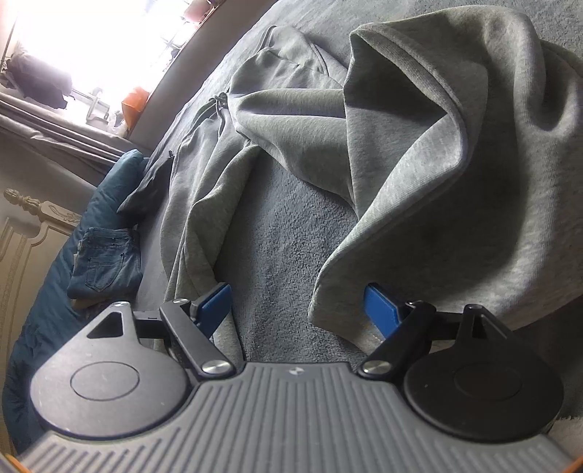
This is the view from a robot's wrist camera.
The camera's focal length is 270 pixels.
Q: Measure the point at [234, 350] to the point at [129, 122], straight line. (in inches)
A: Best guess: 76.4 in.
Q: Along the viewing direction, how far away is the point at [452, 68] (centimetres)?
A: Depth: 11.4 cm.
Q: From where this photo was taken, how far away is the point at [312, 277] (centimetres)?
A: Close to 21.8 cm.
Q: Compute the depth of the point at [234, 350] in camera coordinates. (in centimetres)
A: The point at [234, 350] sits about 22.9 cm away.
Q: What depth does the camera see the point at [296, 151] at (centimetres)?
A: Around 22.4 cm.
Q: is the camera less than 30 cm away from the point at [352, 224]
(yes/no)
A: Yes
